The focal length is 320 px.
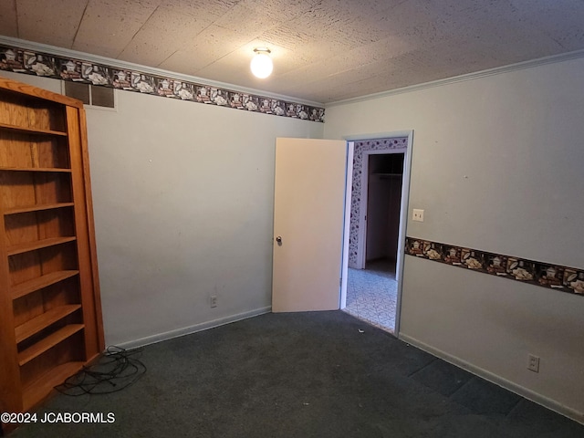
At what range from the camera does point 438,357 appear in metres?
2.80

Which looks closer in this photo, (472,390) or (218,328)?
(472,390)

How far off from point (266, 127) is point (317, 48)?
1.38 metres

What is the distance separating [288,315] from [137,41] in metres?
2.90

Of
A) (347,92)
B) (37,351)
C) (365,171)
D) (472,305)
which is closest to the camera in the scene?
(37,351)

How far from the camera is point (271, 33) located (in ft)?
6.15

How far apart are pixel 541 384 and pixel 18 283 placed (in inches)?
144

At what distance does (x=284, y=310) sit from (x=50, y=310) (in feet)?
7.16

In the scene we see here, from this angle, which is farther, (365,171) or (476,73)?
(365,171)

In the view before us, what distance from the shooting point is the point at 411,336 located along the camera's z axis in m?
3.04

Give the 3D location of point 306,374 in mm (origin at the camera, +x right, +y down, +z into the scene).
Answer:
(113, 1243, 2527)

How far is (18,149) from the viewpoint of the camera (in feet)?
6.84

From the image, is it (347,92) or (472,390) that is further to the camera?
(347,92)

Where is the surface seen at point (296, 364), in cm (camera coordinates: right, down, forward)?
(3, 122, 266)

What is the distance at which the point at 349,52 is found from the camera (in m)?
2.13

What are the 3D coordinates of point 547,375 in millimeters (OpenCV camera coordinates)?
(1777, 1086, 2195)

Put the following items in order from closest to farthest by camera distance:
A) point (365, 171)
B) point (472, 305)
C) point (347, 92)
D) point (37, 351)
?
1. point (37, 351)
2. point (472, 305)
3. point (347, 92)
4. point (365, 171)

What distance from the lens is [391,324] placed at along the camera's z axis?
3418 mm

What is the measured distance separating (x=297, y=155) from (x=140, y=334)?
7.66 feet

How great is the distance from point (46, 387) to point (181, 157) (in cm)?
198

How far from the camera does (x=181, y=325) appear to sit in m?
3.08

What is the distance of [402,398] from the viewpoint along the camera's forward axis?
2.27 meters

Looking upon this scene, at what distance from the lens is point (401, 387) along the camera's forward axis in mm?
2393
